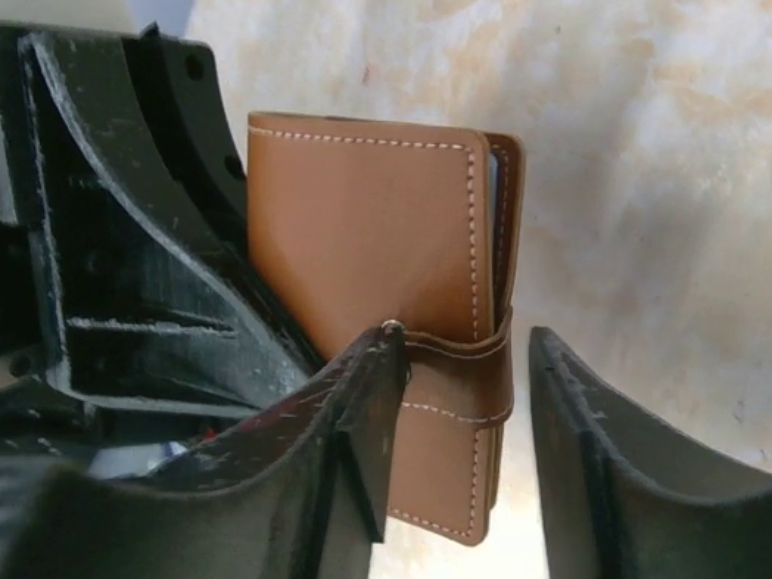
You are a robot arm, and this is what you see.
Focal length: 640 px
gripper pushed 39 mm where it points... still short of the leather cover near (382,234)?
Answer: No.
Can you confirm the jaws are lined up with the leather cover to within 12 mm?
Answer: No.
